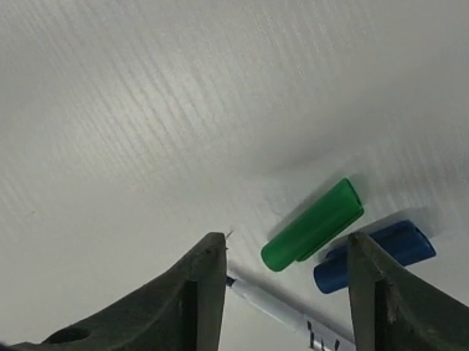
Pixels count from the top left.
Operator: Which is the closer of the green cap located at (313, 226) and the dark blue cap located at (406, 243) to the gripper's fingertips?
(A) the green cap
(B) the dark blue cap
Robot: A
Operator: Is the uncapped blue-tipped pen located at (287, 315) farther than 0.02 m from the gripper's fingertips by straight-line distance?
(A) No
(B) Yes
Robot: B
